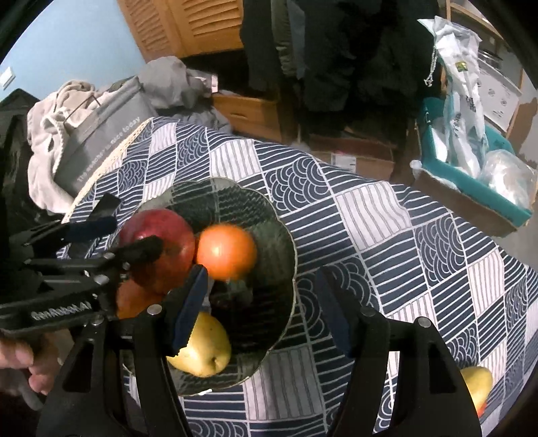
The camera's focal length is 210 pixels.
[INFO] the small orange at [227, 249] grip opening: 5.7 cm
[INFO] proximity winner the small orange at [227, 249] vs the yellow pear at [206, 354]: the yellow pear
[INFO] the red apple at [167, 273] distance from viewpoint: 15.4 cm
